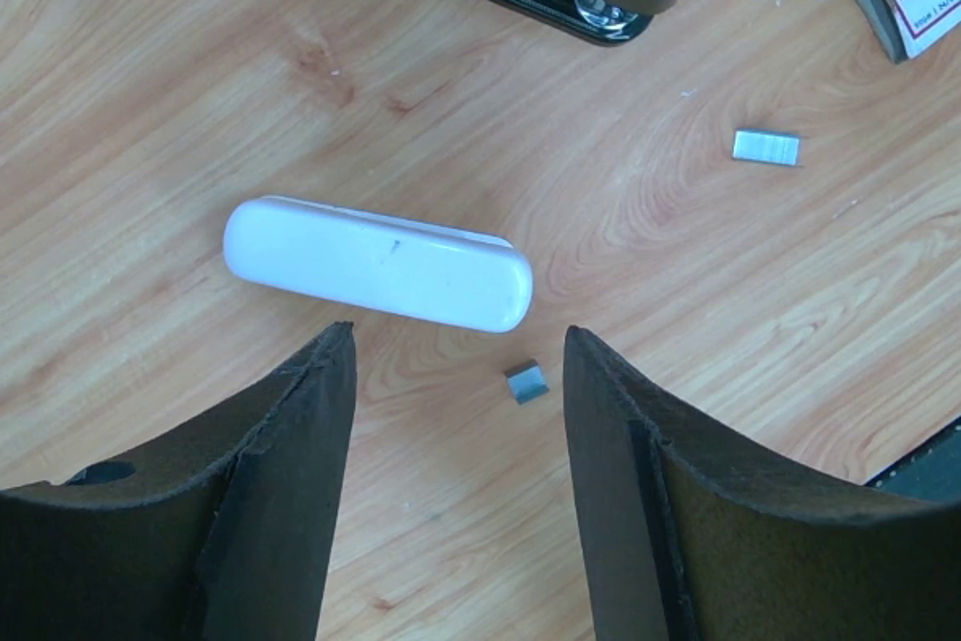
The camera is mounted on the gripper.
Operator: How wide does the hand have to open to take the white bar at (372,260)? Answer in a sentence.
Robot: The physical width of the white bar at (372,260) comes out to 3 centimetres.
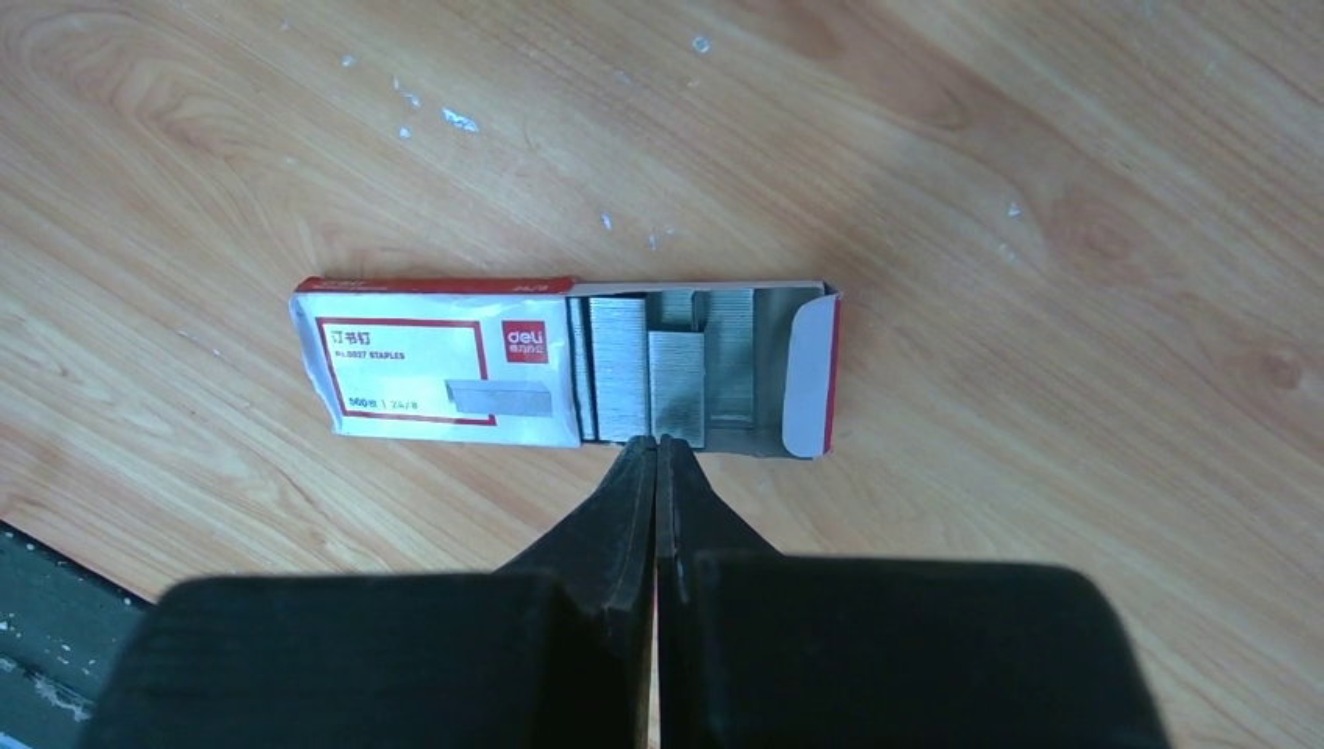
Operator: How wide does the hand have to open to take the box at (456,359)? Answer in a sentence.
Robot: The physical width of the box at (456,359) comes out to 4 centimetres.
